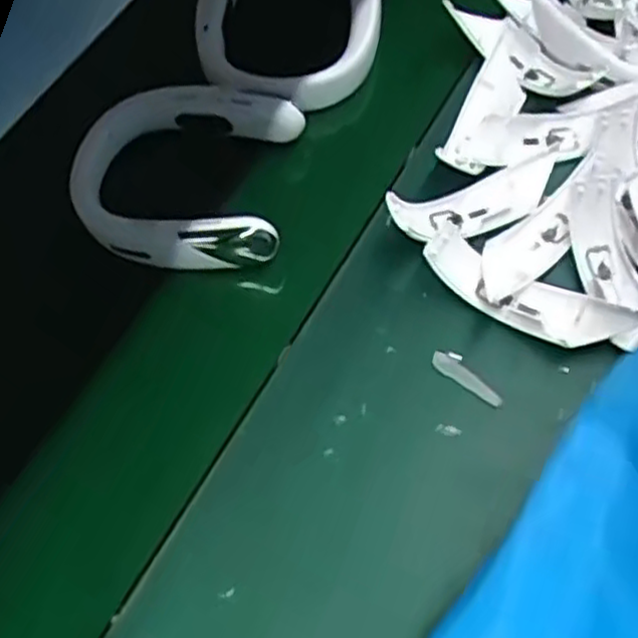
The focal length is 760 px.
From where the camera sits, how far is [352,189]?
759mm

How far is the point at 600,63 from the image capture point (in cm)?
72.6

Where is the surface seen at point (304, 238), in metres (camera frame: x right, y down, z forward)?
(-0.014, -0.080, 0.761)

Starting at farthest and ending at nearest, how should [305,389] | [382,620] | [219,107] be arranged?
1. [219,107]
2. [305,389]
3. [382,620]

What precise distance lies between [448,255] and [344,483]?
21.0 cm

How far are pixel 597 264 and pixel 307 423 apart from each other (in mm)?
296

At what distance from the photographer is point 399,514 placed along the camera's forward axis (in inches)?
23.40

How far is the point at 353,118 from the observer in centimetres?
75.7

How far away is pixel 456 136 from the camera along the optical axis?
29.30 inches

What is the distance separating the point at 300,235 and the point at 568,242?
254 millimetres

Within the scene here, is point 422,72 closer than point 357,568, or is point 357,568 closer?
point 357,568

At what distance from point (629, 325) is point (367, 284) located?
0.704ft

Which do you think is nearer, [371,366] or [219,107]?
[371,366]

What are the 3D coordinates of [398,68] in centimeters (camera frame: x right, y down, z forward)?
(8.0, -25.1, 76.3)

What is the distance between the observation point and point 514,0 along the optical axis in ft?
2.560

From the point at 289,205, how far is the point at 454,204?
0.555 feet

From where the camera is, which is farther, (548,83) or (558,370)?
(548,83)

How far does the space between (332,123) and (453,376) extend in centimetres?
29.0

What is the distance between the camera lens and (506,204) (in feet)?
2.233

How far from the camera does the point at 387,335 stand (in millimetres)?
646

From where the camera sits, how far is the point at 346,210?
76.2cm

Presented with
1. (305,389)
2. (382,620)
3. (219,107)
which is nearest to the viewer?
(382,620)

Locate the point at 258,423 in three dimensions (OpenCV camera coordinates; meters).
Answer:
(-0.048, 0.083, 0.608)
